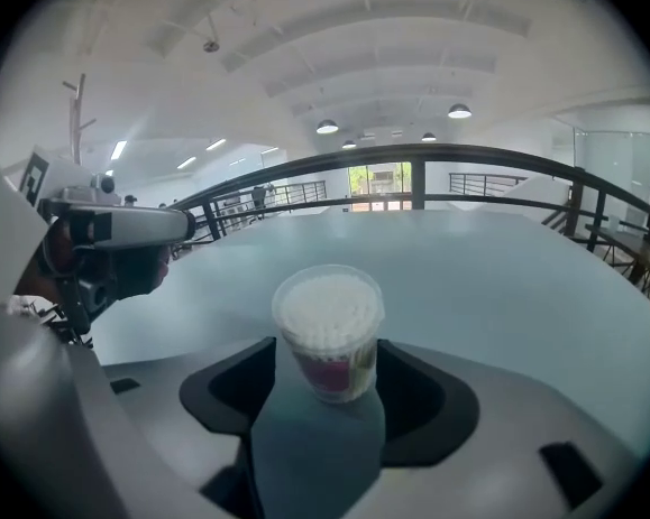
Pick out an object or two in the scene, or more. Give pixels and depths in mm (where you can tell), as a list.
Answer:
- table [506,289]
- lid [329,294]: 89 mm
- cotton swab container [329,340]: 71 mm

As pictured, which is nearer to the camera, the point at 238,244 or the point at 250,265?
the point at 250,265

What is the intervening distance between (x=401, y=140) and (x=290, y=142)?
386.5 centimetres

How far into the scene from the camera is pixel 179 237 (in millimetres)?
106

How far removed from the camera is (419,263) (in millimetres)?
281

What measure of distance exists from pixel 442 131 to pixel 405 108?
1.562 m

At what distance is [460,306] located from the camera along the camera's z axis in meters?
0.171

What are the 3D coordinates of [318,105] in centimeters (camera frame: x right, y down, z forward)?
(-21.1, -470.1, 410.2)

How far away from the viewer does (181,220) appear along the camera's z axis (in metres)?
0.105

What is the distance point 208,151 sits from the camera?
15.269ft

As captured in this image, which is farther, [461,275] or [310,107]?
[310,107]

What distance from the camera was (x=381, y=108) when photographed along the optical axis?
4.043 meters

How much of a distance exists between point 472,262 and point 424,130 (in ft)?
22.274

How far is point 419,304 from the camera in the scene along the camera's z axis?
19.0 centimetres

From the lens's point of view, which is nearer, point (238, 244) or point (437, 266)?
point (437, 266)

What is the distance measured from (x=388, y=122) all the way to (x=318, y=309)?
6.649m

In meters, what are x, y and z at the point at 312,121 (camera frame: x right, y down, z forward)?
(-0.415, -4.591, 4.690)

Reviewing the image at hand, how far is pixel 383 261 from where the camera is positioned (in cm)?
30.7
